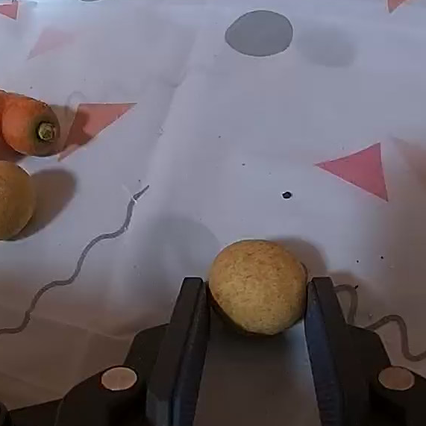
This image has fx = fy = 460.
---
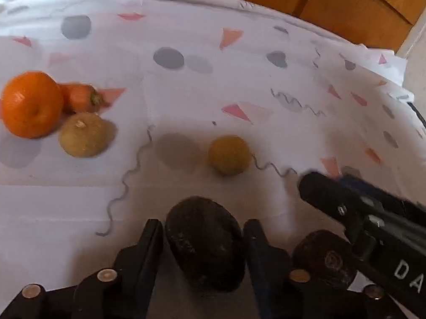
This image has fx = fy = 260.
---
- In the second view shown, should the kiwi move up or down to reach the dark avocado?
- down
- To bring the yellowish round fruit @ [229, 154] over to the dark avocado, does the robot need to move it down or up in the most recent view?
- down
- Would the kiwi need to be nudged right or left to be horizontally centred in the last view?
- right
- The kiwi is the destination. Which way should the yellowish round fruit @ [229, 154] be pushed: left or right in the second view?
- left
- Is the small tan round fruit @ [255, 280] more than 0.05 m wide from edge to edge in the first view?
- no
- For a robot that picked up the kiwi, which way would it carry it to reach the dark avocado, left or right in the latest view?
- right
